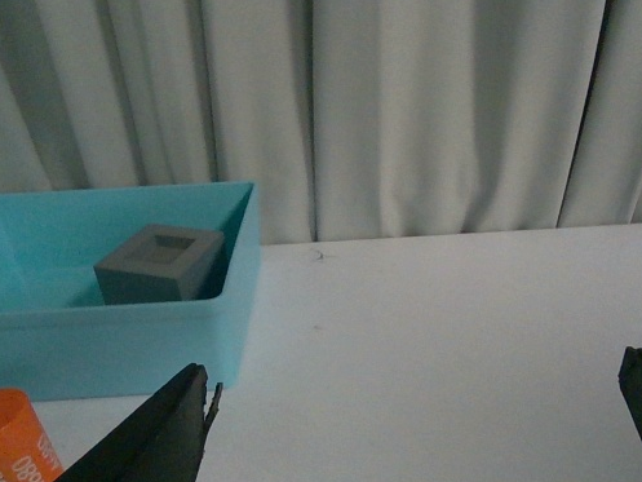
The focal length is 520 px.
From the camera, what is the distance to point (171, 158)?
0.61m

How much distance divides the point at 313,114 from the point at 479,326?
0.980ft

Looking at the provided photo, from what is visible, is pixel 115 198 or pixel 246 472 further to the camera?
pixel 115 198

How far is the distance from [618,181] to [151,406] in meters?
0.69

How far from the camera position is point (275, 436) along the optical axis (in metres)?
0.42

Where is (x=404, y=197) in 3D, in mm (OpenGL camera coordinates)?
(110, 57, -666)

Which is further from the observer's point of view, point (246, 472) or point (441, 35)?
point (441, 35)

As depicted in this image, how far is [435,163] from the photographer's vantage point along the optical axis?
2.067 feet

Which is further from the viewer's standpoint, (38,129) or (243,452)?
(38,129)

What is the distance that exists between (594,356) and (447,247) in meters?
0.23

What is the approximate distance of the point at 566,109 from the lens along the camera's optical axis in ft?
1.89

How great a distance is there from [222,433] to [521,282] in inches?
14.58

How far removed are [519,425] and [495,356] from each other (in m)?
0.08

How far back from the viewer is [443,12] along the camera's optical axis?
0.54 meters

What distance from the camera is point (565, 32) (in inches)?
20.82

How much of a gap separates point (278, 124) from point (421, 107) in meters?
0.17

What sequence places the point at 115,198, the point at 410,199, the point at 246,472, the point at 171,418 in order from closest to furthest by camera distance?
the point at 171,418, the point at 246,472, the point at 115,198, the point at 410,199

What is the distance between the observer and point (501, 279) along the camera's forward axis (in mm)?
594

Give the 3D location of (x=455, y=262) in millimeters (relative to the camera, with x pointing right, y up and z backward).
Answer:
(167, -27, -631)

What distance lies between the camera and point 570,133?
1.948ft

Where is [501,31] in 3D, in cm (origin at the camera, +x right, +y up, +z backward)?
(19.5, 22.5, -54.5)

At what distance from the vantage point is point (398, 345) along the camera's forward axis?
505mm

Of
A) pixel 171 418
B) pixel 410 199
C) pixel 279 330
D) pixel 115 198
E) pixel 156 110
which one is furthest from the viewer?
pixel 410 199
